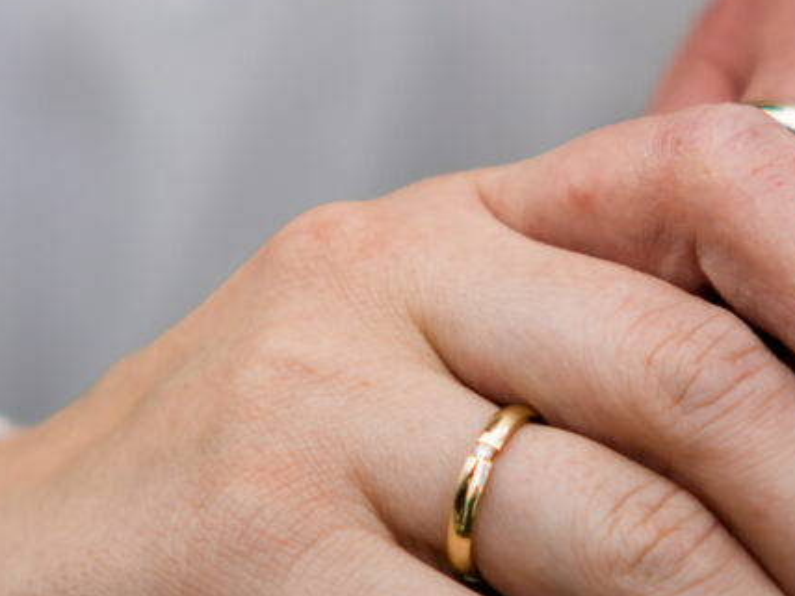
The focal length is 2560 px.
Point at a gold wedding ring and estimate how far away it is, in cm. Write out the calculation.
Position in the image: (478, 483)
Edges: (452, 570), (517, 401)
Size in pixels = sqrt((517 - 452)^2 + (570 - 401)^2) = 181 px
Actual size: about 1.8 cm
Distance = focal length * actual size / size in pixels = 2560 * 1.8 / 181 = 25.5 cm
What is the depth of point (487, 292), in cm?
26.4
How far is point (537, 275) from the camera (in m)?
0.264
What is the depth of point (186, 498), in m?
0.263
